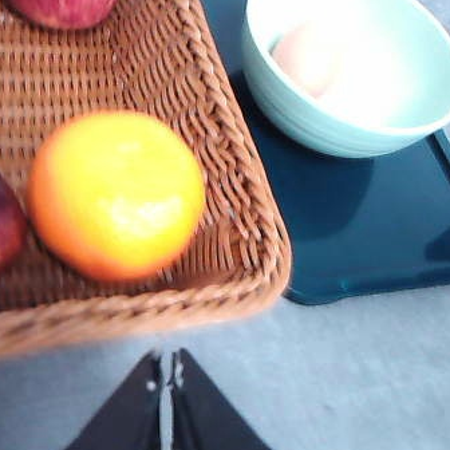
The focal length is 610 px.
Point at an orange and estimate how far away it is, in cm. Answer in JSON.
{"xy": [115, 186], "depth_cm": 24.1}
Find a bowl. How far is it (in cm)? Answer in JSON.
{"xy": [394, 90], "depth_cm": 39.9}
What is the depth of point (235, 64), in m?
0.40
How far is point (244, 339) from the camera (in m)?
0.30
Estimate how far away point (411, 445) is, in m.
0.30
